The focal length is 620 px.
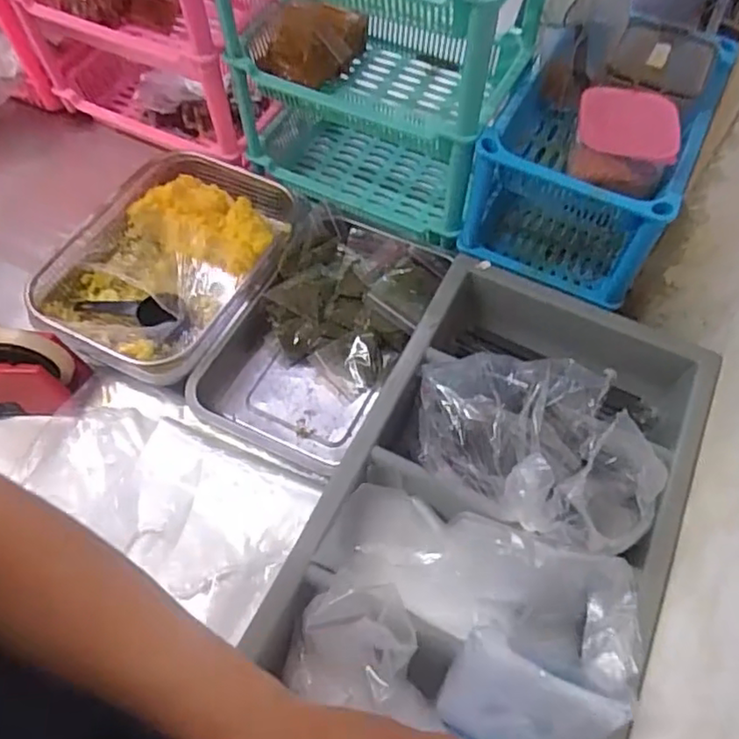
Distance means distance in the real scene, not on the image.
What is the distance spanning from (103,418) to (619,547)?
514 millimetres

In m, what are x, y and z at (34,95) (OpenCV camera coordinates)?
(-0.476, -0.389, 0.895)

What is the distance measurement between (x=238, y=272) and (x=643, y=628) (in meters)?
0.55

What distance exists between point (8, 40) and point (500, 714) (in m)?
0.97

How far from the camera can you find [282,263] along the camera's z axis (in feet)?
2.38

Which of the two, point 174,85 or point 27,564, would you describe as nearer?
point 27,564

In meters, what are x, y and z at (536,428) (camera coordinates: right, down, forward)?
(0.134, 0.047, 0.499)

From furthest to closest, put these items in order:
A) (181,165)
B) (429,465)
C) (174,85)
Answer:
(174,85)
(181,165)
(429,465)

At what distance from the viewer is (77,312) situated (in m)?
0.71

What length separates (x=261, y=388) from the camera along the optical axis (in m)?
0.70

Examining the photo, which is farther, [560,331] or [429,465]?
[560,331]

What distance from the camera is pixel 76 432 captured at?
657 mm

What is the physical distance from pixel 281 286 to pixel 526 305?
0.27 meters

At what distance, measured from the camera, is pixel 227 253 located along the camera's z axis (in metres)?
0.76

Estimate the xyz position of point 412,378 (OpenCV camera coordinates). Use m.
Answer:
(0.042, 0.009, 0.606)

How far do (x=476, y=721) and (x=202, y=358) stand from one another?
435 mm

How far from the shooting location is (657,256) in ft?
2.21

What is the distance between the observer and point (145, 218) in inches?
30.59

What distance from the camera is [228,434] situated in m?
0.64

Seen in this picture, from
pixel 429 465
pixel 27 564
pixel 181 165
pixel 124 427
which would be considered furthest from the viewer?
pixel 181 165

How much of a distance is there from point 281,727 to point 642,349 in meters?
0.51

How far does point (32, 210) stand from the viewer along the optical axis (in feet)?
3.07
